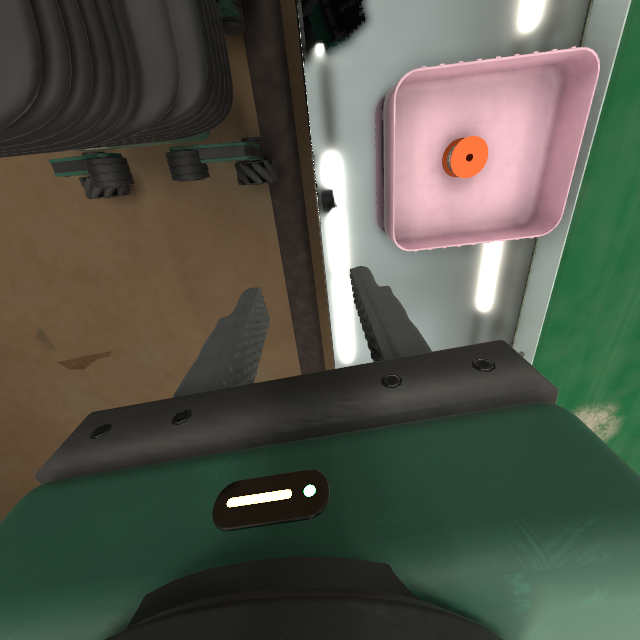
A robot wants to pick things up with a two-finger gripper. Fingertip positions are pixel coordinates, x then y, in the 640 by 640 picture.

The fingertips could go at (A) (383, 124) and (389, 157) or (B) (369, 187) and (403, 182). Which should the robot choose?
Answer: B

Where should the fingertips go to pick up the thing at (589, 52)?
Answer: [[482, 101], [500, 31]]

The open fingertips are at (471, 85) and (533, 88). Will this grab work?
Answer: No

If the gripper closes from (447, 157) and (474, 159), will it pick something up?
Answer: No

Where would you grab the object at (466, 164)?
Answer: [[455, 188], [466, 124]]

